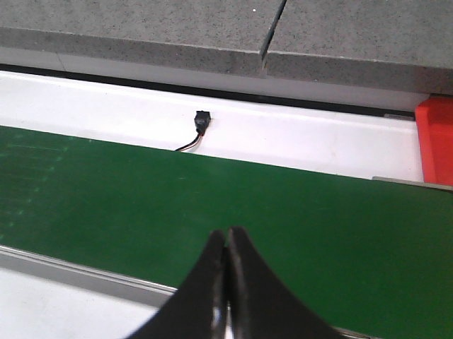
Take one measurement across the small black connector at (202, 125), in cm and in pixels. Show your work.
True size: about 3.6 cm
Opposite edges: (202, 111), (202, 135)
Size in pixels = 135 - 111 = 24 px
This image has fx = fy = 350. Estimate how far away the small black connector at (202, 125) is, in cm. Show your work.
Depth = focal length * true size / size in pixels = 350 * 3.6 / 24 = 52.5 cm
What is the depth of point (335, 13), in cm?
50.9
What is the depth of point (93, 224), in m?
0.342
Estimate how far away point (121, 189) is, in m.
0.367
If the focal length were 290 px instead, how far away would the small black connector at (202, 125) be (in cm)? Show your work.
Depth = focal length * true size / size in pixels = 290 * 3.6 / 24 = 43.5 cm
